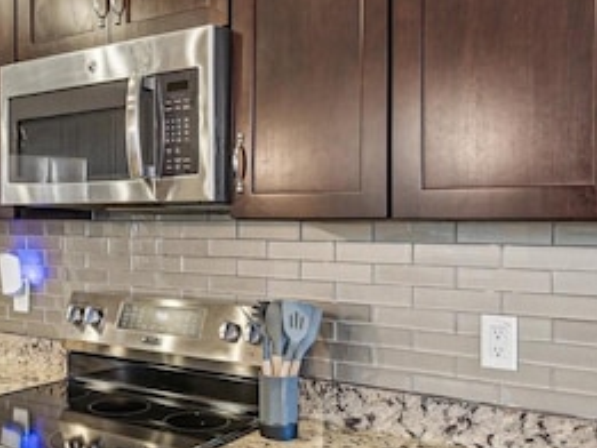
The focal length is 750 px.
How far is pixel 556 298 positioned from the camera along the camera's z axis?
1715mm

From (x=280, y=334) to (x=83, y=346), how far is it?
765 mm

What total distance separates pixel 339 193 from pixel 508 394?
2.01 ft

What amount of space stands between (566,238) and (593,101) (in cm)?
45

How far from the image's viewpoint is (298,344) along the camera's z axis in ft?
5.98

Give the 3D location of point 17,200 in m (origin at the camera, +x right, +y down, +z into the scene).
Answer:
(-0.81, -0.07, 2.07)

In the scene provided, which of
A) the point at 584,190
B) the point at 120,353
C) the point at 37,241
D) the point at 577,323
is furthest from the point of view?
the point at 37,241

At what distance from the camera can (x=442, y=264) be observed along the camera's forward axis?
6.05 ft

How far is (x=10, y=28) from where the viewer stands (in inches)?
83.6

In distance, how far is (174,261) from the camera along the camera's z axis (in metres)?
2.28

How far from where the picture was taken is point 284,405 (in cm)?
180

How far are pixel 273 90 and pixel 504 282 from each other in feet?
2.23

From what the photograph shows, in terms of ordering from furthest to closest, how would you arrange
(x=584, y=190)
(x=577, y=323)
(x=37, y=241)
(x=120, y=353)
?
(x=37, y=241) → (x=120, y=353) → (x=577, y=323) → (x=584, y=190)

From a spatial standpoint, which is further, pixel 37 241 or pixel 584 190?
pixel 37 241

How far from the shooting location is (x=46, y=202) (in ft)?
6.58

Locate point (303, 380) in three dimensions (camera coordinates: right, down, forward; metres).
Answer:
(0.00, 0.41, 1.99)

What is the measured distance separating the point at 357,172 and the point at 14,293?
1.61 m

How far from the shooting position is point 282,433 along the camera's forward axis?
1.79 meters

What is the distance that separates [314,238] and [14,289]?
1.24m

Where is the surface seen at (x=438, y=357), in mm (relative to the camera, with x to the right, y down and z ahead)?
(323, 318, 1844)

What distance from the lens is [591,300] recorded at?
5.51ft

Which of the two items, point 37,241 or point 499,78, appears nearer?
point 499,78

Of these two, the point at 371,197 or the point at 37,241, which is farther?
the point at 37,241
